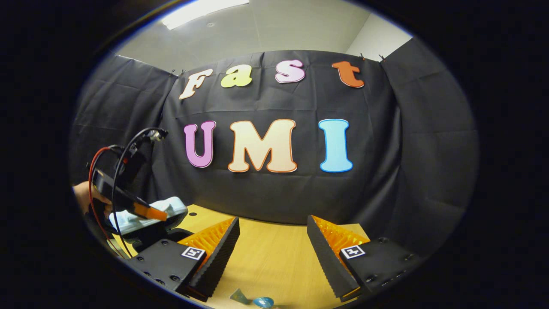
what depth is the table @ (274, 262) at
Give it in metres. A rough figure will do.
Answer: The table @ (274, 262) lies at roughly 0.39 metres from the camera.
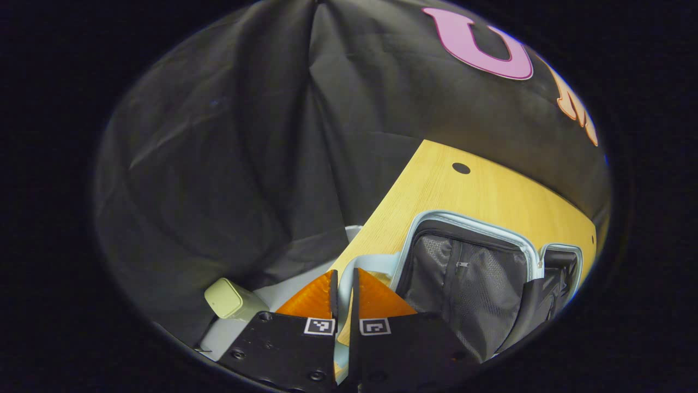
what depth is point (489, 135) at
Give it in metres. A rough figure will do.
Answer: Point (489, 135) lies at roughly 0.36 metres from the camera.
